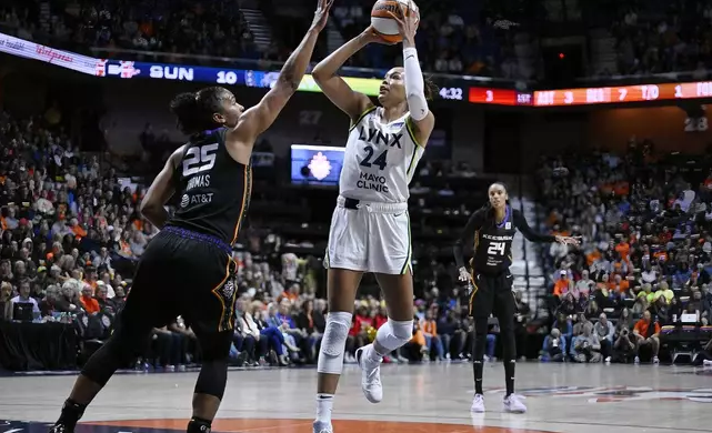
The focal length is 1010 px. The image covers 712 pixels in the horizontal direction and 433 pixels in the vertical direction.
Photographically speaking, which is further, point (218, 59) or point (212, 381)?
point (218, 59)

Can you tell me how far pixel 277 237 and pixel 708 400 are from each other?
16.8 meters

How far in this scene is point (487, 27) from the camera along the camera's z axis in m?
32.0

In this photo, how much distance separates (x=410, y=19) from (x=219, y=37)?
2216cm

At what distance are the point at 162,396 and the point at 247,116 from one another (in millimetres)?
5707

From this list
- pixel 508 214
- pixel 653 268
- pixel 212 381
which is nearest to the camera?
pixel 212 381

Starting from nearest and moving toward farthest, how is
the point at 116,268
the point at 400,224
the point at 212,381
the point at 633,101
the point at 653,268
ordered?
the point at 212,381
the point at 400,224
the point at 116,268
the point at 653,268
the point at 633,101

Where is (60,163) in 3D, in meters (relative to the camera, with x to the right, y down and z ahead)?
(-6.73, -1.20, 23.00)

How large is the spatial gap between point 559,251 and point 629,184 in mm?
3587

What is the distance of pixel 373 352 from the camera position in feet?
22.7

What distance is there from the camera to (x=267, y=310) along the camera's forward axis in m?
19.1

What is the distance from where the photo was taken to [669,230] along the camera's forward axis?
25.9m

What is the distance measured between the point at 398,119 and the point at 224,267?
6.21 ft

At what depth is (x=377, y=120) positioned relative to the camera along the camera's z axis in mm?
6434

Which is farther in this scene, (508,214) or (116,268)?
(116,268)

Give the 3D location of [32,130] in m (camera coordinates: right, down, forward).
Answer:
(-7.76, -2.07, 24.26)

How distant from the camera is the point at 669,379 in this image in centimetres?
1392

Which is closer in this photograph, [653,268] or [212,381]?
[212,381]

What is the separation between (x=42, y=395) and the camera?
9998 millimetres

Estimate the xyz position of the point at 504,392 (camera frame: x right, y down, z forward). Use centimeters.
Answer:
(166, 197, 1128)

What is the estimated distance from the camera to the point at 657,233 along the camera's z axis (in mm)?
25895

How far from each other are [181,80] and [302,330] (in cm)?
932

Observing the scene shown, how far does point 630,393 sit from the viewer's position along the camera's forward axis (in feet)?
35.8
